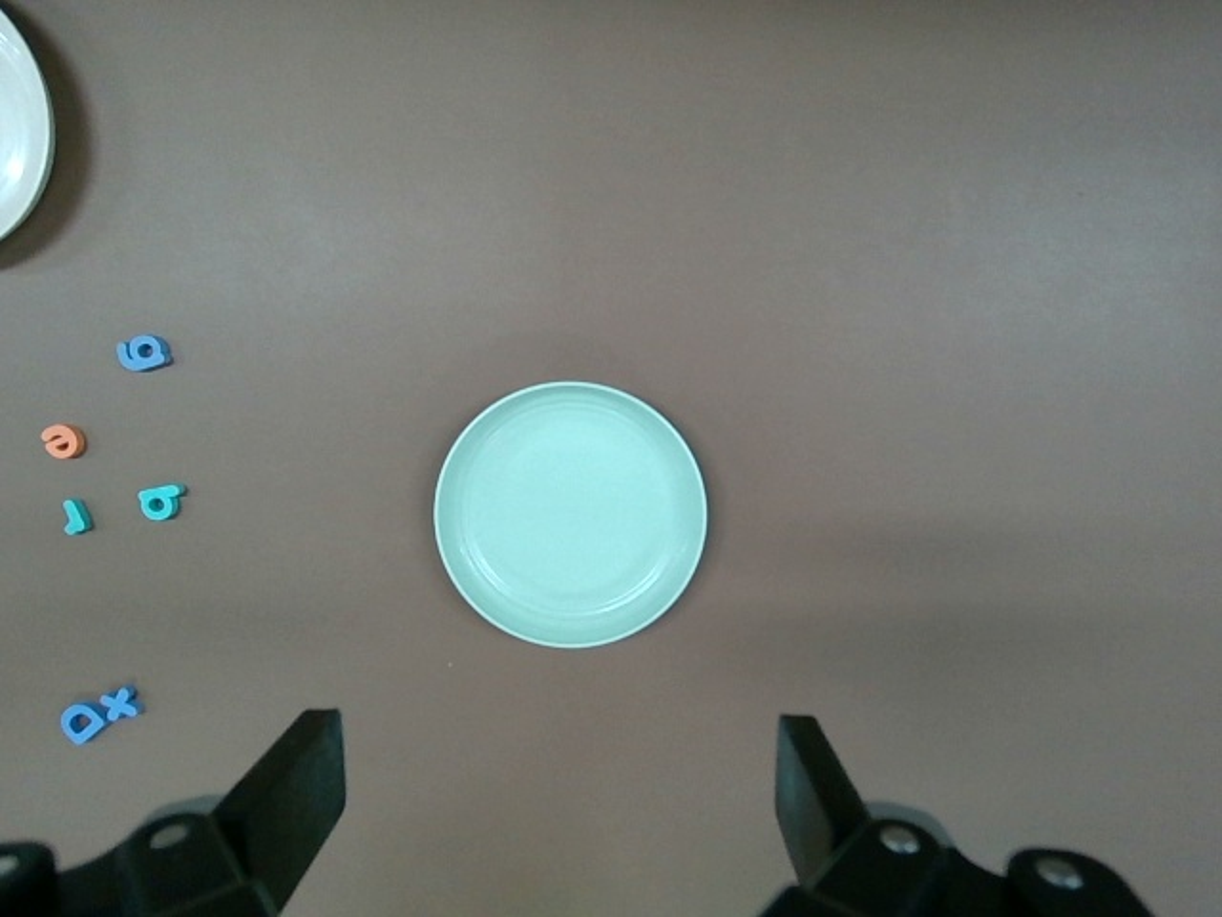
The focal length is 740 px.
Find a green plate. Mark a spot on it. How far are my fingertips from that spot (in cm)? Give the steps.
Where the fingertips would meet: at (567, 730), depth ≈ 16.4 cm
Green plate: at (569, 511), depth ≈ 55.9 cm
Forward = object depth - fingertip depth = 55.9 - 16.4 = 39.5 cm
Right of the fingertips ≈ -2.4 cm
Down from the fingertips ≈ -2.2 cm
Distance = sqrt(forward^2 + right^2 + down^2) = sqrt(39.5^2 + (-2.4)^2 + (-2.2)^2) = 39.6 cm
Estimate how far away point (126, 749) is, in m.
0.594
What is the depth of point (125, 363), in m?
0.541
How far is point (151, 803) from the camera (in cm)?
60.1
